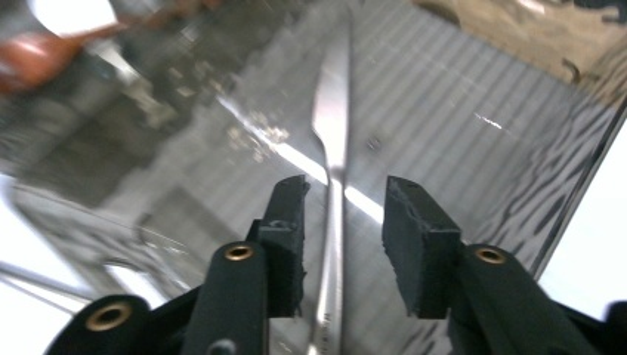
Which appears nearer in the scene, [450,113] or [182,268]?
[182,268]

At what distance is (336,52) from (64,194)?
18.9cm

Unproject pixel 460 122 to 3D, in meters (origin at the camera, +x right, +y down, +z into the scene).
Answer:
(0.091, -0.034, 0.197)

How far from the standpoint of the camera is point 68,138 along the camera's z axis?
0.20 meters

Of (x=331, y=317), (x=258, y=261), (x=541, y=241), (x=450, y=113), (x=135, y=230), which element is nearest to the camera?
(x=258, y=261)

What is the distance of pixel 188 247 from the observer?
0.572ft

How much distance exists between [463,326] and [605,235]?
162mm

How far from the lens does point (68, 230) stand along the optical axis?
180mm

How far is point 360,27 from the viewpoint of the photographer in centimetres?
22.4

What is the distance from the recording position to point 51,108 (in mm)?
209

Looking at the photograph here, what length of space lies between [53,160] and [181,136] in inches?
3.11

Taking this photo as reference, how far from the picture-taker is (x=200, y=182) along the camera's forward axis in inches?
7.38

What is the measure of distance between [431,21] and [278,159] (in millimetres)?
148

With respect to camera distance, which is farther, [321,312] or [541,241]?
[321,312]

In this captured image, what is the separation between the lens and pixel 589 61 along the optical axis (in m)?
0.20

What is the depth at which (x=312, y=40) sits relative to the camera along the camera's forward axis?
0.22m

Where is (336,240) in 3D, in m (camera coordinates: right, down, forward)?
(0.012, 0.033, 0.170)

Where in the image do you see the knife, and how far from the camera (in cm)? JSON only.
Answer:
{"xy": [333, 133], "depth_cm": 19.2}
